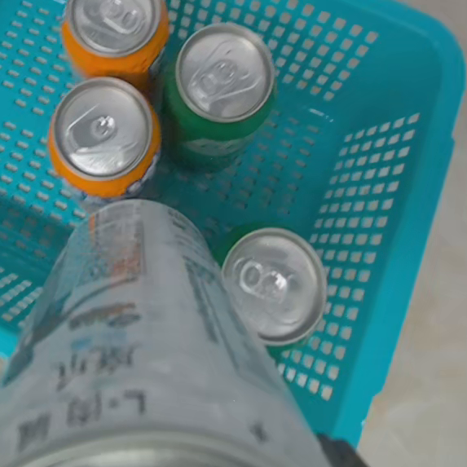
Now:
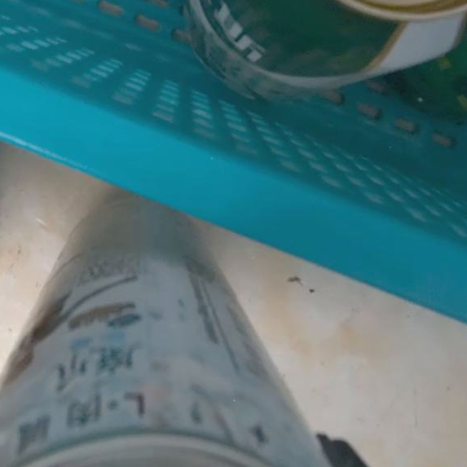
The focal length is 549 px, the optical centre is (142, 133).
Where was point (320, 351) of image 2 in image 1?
out of view
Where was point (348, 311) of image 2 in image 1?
hidden
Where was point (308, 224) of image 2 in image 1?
hidden
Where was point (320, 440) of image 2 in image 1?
on the gripper
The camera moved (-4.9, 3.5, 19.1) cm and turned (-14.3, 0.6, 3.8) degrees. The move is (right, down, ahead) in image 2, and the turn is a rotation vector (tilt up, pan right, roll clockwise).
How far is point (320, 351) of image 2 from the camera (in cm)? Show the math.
Same point in image 1: out of view, so can't triangulate
Depth ≈ 21.3 cm
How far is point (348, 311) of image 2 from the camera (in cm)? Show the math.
Same point in image 1: hidden, so can't triangulate
Depth ≈ 21.2 cm
